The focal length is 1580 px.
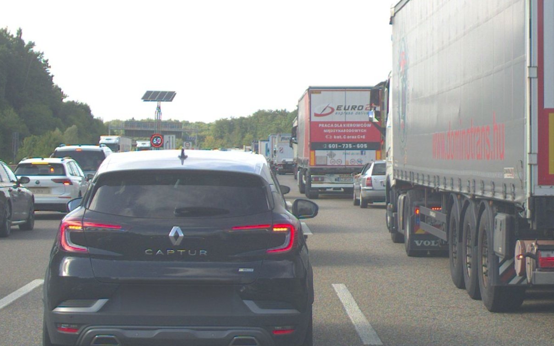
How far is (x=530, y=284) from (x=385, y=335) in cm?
198

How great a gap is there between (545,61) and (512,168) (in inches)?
34.8

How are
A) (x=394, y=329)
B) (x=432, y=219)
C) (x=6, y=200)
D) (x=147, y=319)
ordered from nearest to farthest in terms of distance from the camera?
1. (x=147, y=319)
2. (x=394, y=329)
3. (x=432, y=219)
4. (x=6, y=200)

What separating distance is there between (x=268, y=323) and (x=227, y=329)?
263 mm

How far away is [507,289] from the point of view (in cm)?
1507

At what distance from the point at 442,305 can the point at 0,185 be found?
13512 millimetres

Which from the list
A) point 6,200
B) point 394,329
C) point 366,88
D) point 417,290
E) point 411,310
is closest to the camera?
point 394,329

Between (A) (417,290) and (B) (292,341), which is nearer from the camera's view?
(B) (292,341)

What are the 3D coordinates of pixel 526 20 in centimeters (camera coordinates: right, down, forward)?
(206, -126, 1308)

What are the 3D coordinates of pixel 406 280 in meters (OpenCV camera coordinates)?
(1.61, 1.32, 19.57)

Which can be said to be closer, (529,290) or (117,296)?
(117,296)

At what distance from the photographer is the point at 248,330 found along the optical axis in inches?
388

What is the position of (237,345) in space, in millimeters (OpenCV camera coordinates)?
(-247, 1073, 9864)

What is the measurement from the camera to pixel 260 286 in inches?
391

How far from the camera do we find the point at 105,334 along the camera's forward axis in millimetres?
9908

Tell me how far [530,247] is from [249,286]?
5.01 m

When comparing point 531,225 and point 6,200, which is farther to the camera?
point 6,200

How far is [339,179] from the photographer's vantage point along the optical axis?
55099mm

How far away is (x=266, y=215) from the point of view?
33.2ft

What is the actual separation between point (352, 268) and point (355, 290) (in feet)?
9.80

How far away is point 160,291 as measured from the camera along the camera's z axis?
390 inches

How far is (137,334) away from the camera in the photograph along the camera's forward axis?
985 cm

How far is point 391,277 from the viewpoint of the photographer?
64.7 feet
